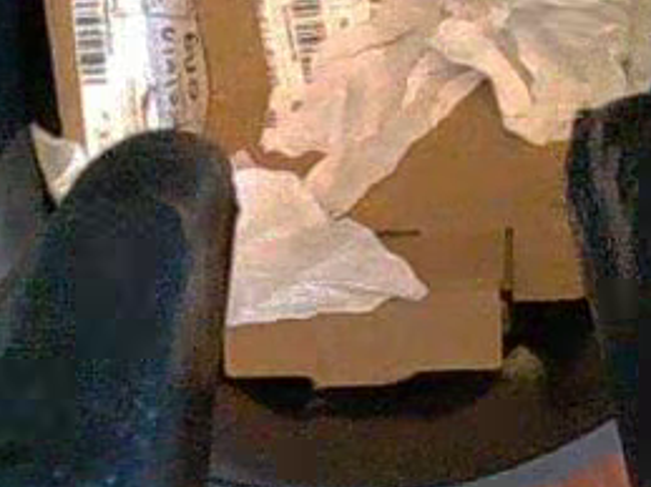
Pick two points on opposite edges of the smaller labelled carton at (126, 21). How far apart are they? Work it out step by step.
True span ≈ 5.6 cm
Edges: (49, 33), (195, 11)
Span in pixels = √((195 - 49)² + (33 - 11)²) = 148 px
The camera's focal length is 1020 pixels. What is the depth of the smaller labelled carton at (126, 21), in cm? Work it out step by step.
Depth = focal length · true span / span in pixels = 1020 · 5.6 / 148 = 38.6 cm
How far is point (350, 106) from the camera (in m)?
0.380
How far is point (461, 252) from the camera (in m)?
0.368
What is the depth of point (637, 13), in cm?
38.0
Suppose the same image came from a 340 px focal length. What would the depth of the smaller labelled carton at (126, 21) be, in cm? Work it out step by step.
Depth = focal length · true span / span in pixels = 340 · 5.6 / 148 = 12.9 cm
